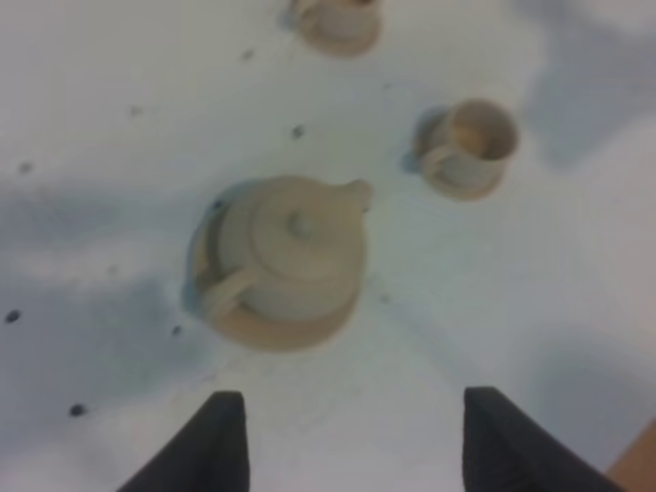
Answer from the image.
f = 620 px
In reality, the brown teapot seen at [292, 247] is 9.5 cm wide.
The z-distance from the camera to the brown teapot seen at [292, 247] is 36.4 cm.
